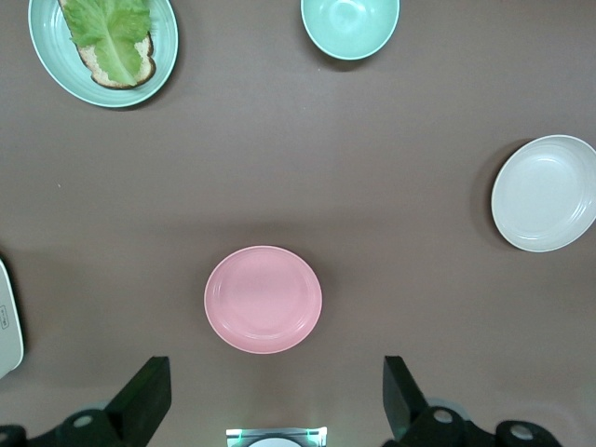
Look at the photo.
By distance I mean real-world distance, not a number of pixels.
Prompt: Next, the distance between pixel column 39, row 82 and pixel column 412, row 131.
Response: 571mm.

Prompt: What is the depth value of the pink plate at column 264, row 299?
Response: 633mm.

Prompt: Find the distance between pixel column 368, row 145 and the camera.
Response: 581mm.

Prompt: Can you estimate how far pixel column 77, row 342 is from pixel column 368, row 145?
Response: 610mm.

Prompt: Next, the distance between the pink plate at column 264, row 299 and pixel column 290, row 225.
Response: 139mm.

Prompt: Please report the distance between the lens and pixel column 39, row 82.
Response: 530mm.

